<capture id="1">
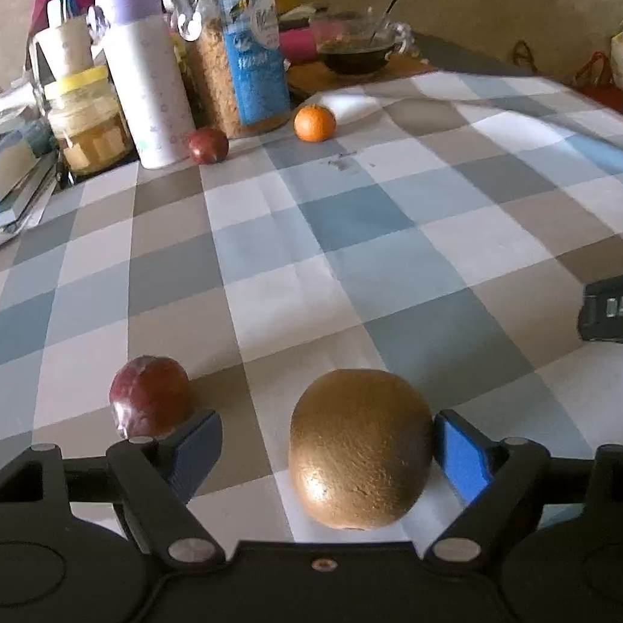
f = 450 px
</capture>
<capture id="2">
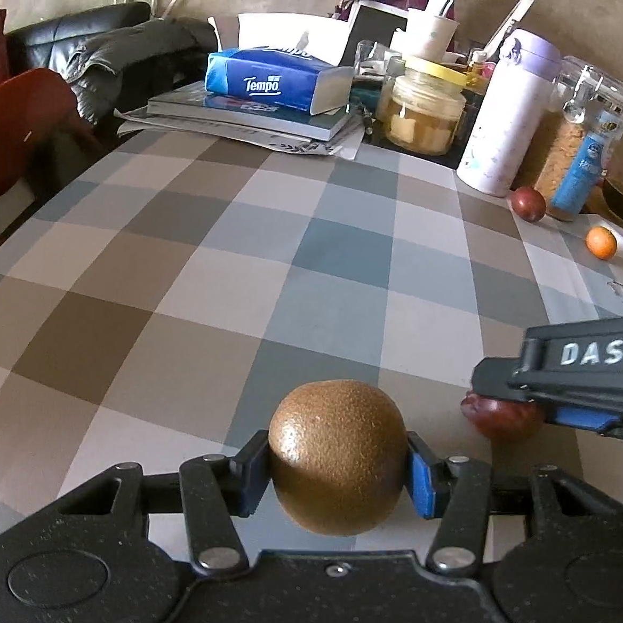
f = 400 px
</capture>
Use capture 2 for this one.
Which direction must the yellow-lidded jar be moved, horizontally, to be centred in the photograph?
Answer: left
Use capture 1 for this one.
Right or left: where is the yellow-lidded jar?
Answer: left
